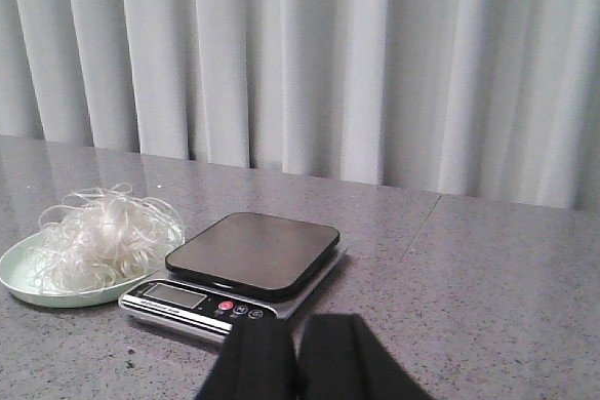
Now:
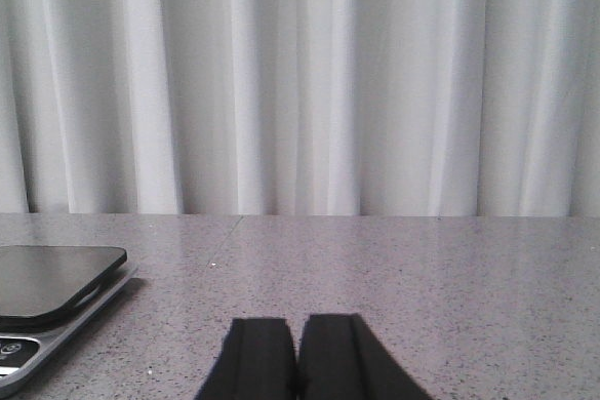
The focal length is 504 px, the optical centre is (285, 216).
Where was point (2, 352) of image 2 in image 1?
[249, 316]
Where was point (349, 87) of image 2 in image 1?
[586, 71]
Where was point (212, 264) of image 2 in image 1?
[412, 249]
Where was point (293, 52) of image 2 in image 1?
[525, 29]
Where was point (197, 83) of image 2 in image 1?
[414, 58]
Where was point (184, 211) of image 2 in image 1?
[383, 182]
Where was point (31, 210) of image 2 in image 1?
[251, 165]
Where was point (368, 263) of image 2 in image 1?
[580, 274]
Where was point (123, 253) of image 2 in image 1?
[337, 235]
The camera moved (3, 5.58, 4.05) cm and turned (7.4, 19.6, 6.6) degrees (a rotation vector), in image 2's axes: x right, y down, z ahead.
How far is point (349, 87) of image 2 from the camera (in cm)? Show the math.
Match in image 1: (586, 71)
Lens distortion: small
Corrected for the turn = (586, 71) rotated by (-7.4, -19.6, -6.6) degrees = (369, 133)
Shift in y = 133 − 87 = 46 px
Pixels from centre = 133 − 216 = -83 px
Depth = (focal length × move down − pixels from centre × move ahead) ÷ shift = (504 × 5.58 − (-83) × 4.05) ÷ 46 = (2812.32 − (-336.15)) ÷ 46 = 3148.47 ÷ 46 = 68.4 cm
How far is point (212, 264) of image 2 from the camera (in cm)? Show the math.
Match in image 1: (412, 249)
Lens distortion: small
Corrected for the turn = (412, 249) rotated by (-7.4, -19.6, -6.6) degrees = (244, 309)
Shift in y = 309 − 264 = 45 px
Pixels from centre = 309 − 216 = 93 px
Depth = (focal length × move down − pixels from centre × move ahead) ÷ shift = (504 × 5.58 − 93 × 4.05) ÷ 45 = (2812.32 − 376.65) ÷ 45 = 2435.67 ÷ 45 = 54.1 cm
